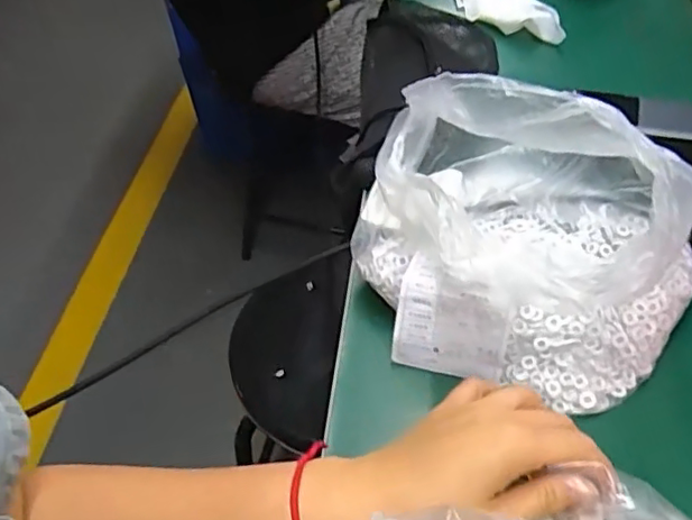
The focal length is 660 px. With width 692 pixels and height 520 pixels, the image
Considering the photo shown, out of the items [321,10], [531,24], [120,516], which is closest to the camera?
[120,516]

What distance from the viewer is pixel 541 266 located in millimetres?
369

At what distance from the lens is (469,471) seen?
328mm

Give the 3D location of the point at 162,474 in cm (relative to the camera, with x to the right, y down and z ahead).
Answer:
(-10.7, 12.5, 38.5)

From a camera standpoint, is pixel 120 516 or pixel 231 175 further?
pixel 231 175

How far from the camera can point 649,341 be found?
1.379ft

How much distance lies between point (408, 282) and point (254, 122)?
1.258 m

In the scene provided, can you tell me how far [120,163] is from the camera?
1.837 metres

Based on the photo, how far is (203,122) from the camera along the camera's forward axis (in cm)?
169.8

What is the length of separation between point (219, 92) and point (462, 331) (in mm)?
1312

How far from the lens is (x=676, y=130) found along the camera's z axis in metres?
0.521

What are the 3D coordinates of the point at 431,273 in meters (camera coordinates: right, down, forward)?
(0.056, 0.009, 0.435)

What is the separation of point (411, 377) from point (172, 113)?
1.459 m

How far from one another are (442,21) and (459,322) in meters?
0.446

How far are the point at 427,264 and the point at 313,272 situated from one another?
46.7 centimetres

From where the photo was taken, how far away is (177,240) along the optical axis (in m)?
1.647

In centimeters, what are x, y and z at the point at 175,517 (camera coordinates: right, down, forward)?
(-9.4, 14.1, 36.2)

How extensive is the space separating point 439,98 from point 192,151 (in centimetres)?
140.6

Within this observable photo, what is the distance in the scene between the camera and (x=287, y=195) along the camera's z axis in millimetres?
1497

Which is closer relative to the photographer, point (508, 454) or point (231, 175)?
point (508, 454)

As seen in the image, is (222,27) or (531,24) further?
(222,27)

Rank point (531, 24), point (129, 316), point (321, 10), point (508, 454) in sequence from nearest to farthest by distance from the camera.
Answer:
point (508, 454) < point (531, 24) < point (321, 10) < point (129, 316)

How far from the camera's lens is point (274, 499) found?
1.155 feet
